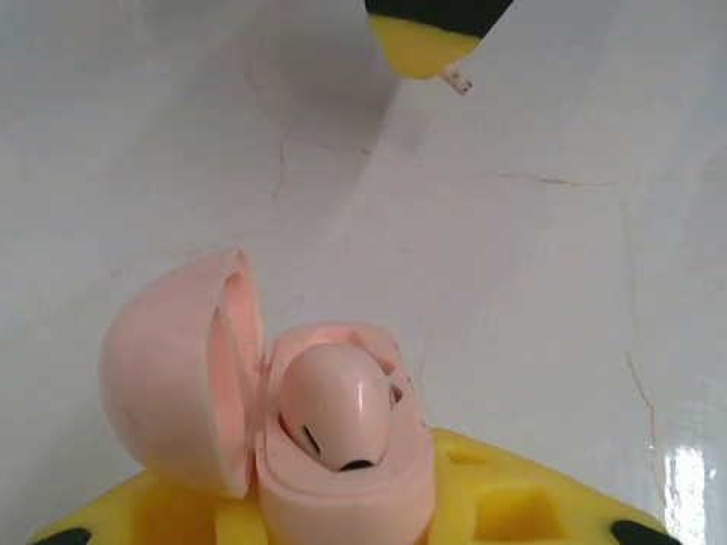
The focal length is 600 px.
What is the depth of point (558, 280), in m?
0.204
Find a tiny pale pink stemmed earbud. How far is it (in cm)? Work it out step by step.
Location: (335, 389)
Opposite edges: (336, 344), (336, 471)
Size in pixels = 471 − 344 = 127 px
Real size ≈ 1.4 cm
Distance = focal length × real size / size in pixels = 600 × 1.4 / 127 = 6.6 cm
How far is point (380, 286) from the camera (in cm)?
20.2
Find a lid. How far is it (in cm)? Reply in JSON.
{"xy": [184, 344], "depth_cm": 6.2}
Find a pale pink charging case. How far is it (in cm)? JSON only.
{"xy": [191, 385], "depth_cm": 6.0}
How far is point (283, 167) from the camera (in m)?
0.240
